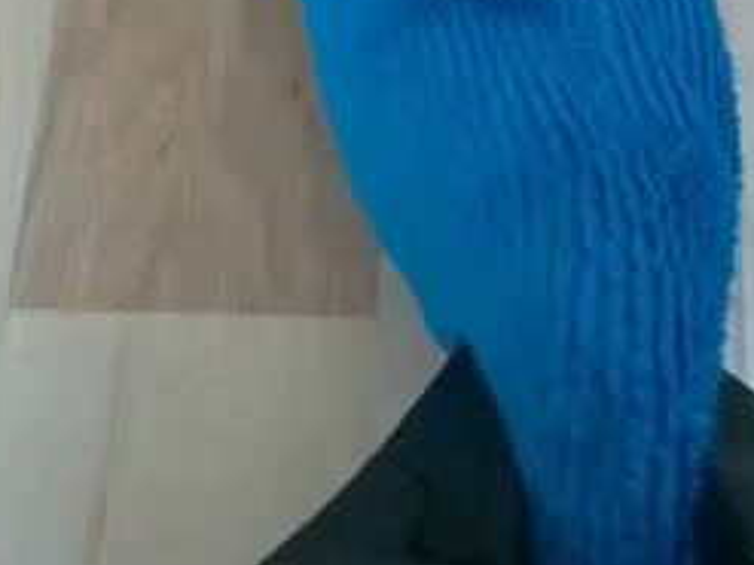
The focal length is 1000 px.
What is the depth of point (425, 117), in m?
0.099
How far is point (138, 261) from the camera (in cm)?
11.9
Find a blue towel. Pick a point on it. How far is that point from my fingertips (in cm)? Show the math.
Where the fingertips would meet: at (535, 360), depth ≈ 10.9 cm
Blue towel: at (514, 19), depth ≈ 9.8 cm
Forward = object depth − fingertip depth = 9.8 − 10.9 = -1.1 cm
Right of the fingertips ≈ -0.3 cm
Down from the fingertips ≈ -3.5 cm
Straight-line distance = √(forward² + right² + down²) = √((-1.1)² + (-0.3)² + (-3.5)²) = 3.7 cm
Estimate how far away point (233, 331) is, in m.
0.116
